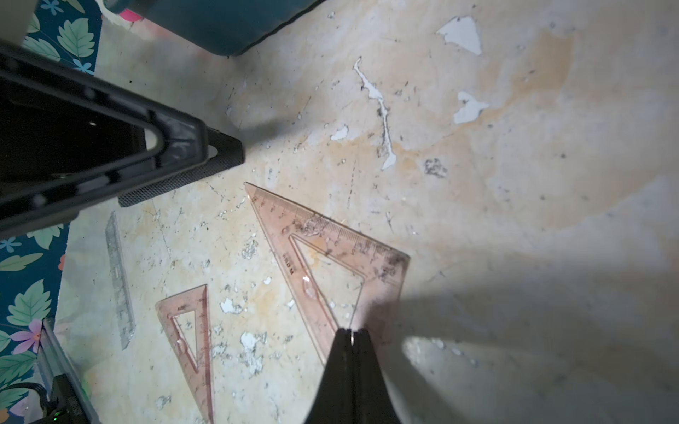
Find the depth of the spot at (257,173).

The camera is 15.2 centimetres from the spot at (257,173).

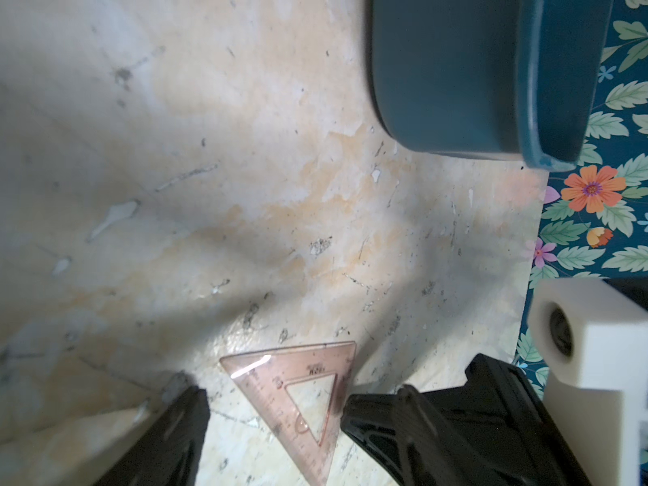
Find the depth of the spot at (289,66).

The camera is 10.0 centimetres from the spot at (289,66).

